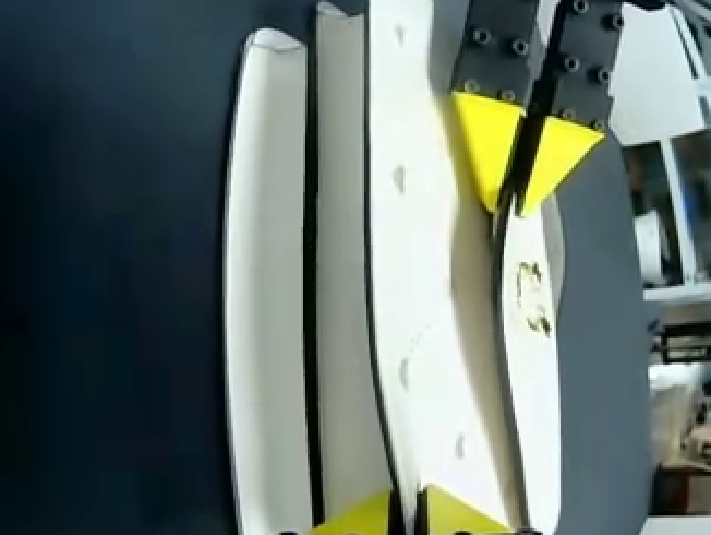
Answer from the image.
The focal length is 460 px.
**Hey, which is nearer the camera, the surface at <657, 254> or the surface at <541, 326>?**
The surface at <541, 326>

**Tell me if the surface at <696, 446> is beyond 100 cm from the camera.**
Yep

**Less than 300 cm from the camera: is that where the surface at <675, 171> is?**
Yep

